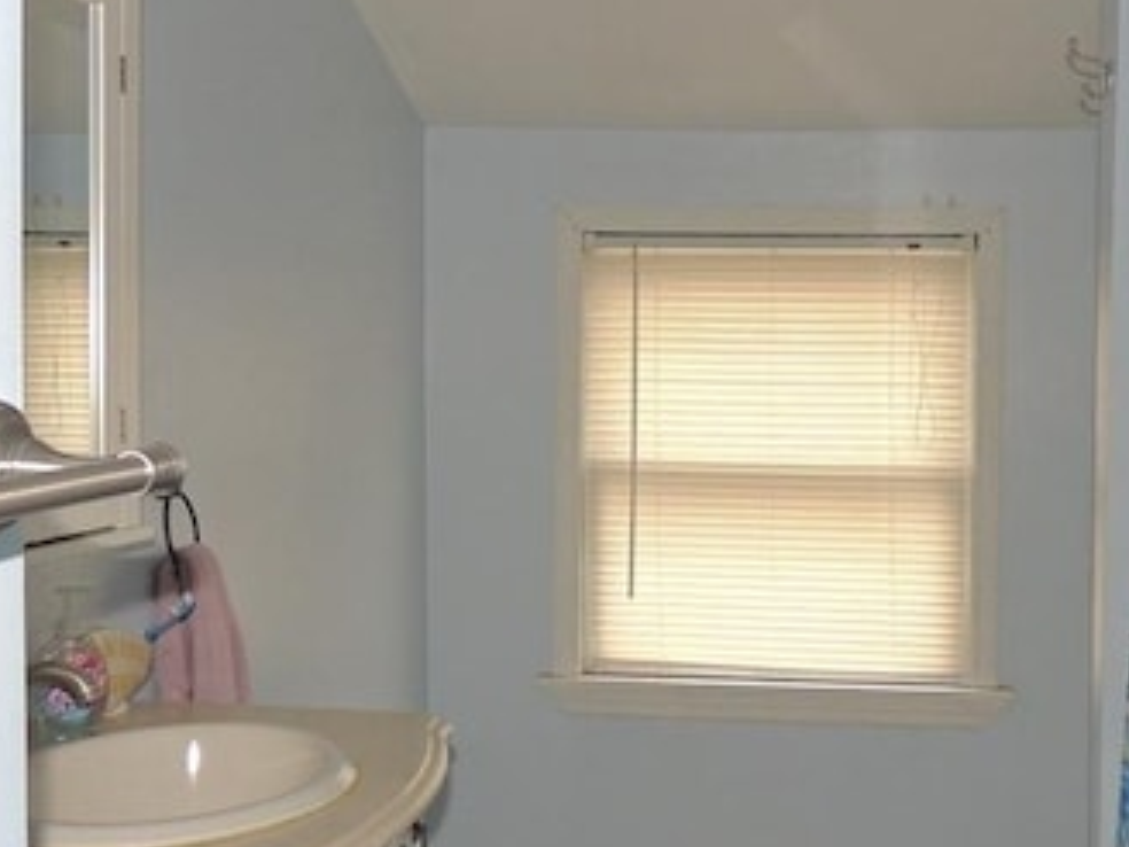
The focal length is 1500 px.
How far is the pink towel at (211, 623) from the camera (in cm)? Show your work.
Endpoints: (199, 541), (198, 708)
Actual span ≈ 24.6 cm
Span in pixels = √((199 - 198)² + (708 - 541)²) = 167 px
Distance = focal length · actual span / span in pixels = 1500 · 24.6 / 167 = 221.0 cm
